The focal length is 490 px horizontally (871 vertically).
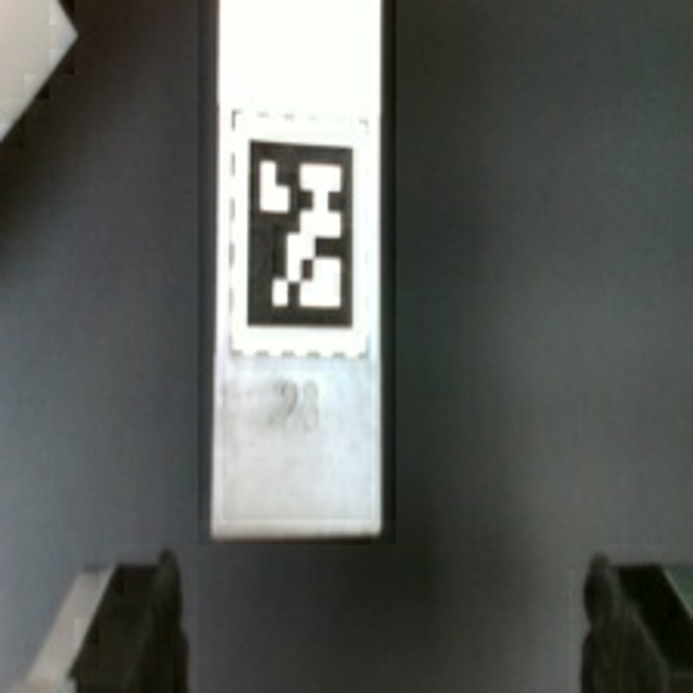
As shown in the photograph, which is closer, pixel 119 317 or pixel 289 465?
pixel 289 465

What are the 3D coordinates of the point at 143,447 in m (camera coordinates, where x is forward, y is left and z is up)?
(0.114, 0.048, -0.014)

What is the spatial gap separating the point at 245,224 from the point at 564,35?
95 millimetres

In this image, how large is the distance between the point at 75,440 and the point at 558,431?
11.8 cm

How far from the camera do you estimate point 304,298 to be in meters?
0.090

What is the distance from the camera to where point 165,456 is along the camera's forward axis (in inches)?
4.51

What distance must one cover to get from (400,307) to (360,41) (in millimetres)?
42

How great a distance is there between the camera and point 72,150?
11.6 cm

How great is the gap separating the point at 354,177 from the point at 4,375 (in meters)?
0.085

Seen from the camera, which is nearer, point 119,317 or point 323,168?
point 323,168

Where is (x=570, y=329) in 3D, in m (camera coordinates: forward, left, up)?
(0.129, -0.058, 0.002)

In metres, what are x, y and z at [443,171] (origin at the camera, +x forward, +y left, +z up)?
(0.127, -0.024, 0.025)

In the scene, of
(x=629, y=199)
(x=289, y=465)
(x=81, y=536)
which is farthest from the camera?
(x=629, y=199)

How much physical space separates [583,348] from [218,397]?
0.094 meters

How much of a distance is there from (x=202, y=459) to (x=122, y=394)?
0.020 metres

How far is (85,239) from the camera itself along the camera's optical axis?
0.115m

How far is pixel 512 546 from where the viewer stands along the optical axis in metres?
0.123

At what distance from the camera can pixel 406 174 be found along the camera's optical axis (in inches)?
4.95

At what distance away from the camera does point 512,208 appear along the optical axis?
0.129 meters

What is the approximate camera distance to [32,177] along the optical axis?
0.115 metres

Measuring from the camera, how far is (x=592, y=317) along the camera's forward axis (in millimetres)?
130

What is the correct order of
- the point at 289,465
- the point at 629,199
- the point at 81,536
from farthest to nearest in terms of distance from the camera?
the point at 629,199, the point at 81,536, the point at 289,465

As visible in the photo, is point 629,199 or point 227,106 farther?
point 629,199
